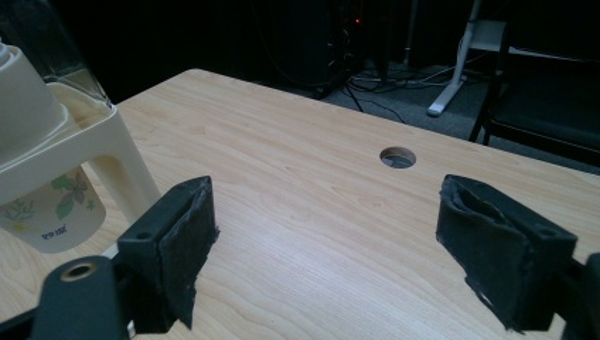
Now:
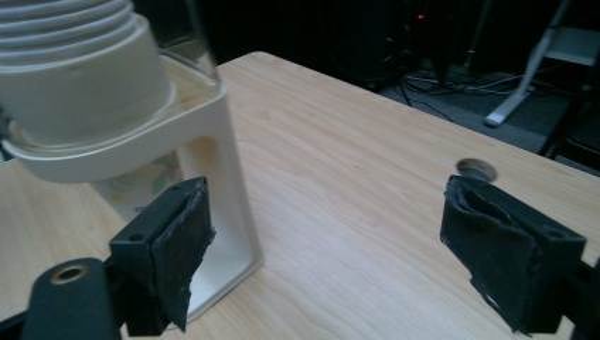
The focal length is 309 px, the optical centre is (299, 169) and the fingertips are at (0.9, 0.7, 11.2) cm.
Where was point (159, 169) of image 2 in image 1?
[62, 192]
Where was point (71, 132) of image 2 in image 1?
out of view
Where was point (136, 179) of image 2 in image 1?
[35, 205]
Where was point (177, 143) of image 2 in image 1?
[73, 164]
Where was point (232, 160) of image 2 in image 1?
[140, 176]
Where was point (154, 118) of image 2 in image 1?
[46, 140]
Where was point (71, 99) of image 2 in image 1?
out of view
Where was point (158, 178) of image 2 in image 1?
[62, 202]
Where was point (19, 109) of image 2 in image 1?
out of view
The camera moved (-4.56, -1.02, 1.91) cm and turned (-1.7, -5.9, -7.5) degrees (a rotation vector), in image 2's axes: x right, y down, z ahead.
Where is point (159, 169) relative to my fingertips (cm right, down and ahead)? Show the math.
In image 1: (62, 192)
Lens distortion: small
Corrected for the turn = (62, 192) rotated by (1.7, 5.9, 7.5) degrees = (109, 155)
Disparity in x = 109 − 159 = -50 px
Pixels from centre = 109 − 299 = -190 px
Depth = (focal length × move right − pixels from centre × move ahead) / disparity = (309 × (-4.56) − (-190) × 1.91) / (-50) = (-1409.04 − (-362.9)) / (-50) = -1046.14 / (-50) = 20.9 cm
Right of the camera = (x − centre x) × depth / focal length = (159 − 299) × 20.9 / 309 = -9.5 cm
Down from the camera = (y − centre y) × depth / focal length = (169 − 169) × 20.9 / 309 = 0.0 cm
Offset = (right, down, depth) − fingertips = (-9.5, 0.0, 20.9) − (0.9, 0.7, 11.2) = (-10.4, -0.7, 9.7) cm
Between the fingers? no
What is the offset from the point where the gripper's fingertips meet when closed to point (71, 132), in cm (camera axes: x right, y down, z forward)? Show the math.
In image 1: out of view, so can't triangulate
Estimated depth ≈ 15.3 cm
Right of the camera = (x − centre x) × depth / focal length = (71 − 299) × 15.3 / 309 = -11.3 cm
Down from the camera = (y − centre y) × depth / focal length = (132 − 169) × 15.3 / 309 = -1.8 cm
Offset = (right, down, depth) − fingertips = (-11.3, -1.8, 15.3) − (0.9, 0.7, 11.2) = (-12.2, -2.5, 4.1) cm
Between the fingers? no
